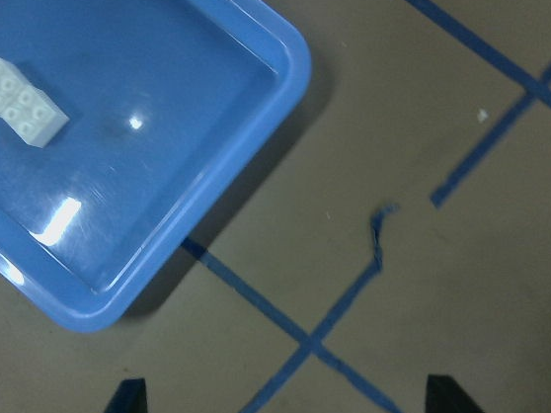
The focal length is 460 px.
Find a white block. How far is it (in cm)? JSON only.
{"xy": [3, 89], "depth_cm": 34.0}
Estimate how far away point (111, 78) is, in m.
0.35
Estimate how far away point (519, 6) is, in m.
0.31
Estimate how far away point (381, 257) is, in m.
0.33
